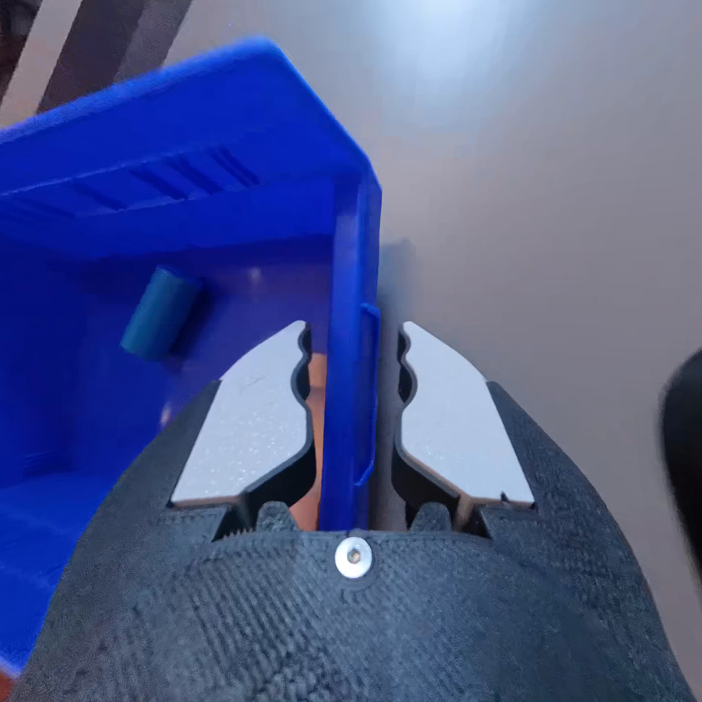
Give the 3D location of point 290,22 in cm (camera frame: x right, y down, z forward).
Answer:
(-4.0, -21.9, 20.4)

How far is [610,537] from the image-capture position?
0.056m

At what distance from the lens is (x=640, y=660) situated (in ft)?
0.141

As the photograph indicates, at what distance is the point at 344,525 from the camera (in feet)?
0.426

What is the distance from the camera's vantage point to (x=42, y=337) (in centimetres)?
25.2

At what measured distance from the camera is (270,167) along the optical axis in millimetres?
133

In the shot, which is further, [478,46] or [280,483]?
[478,46]

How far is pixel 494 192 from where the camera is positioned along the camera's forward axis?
159mm

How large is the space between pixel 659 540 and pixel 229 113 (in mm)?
246

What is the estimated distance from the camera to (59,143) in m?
0.130

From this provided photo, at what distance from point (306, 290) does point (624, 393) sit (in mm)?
172

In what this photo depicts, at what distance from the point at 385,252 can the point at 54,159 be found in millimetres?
162

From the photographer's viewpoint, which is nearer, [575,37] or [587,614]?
[587,614]

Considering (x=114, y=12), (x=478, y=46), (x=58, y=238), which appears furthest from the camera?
(x=114, y=12)

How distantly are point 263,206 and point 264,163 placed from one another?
34 mm

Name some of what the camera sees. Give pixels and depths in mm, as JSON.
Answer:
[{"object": "teal cylinder", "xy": [161, 313], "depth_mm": 202}, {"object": "table", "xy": [445, 39], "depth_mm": 168}]

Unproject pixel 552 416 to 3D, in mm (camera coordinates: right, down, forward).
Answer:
(99, 32, 150)

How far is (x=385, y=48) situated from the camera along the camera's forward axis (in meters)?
0.180
